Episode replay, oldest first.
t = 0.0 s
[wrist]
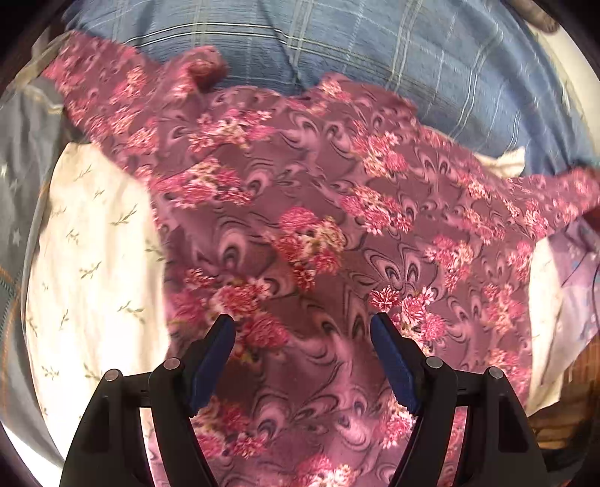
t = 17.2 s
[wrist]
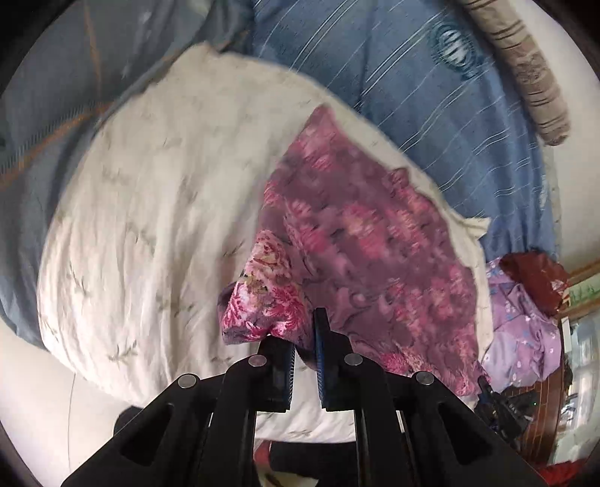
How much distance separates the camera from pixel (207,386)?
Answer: The camera's distance to pixel (207,386) comes out to 6.4 centimeters.
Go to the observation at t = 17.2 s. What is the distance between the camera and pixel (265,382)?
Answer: Pixel (265,382) lies at roughly 7.2 centimeters from the camera.
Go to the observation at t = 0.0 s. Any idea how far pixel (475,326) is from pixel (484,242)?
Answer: Measured point to point, pixel (475,326) and pixel (484,242) are 13.4 centimeters apart.
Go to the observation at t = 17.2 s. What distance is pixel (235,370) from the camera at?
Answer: Pixel (235,370) sits 7.1 centimeters from the camera.
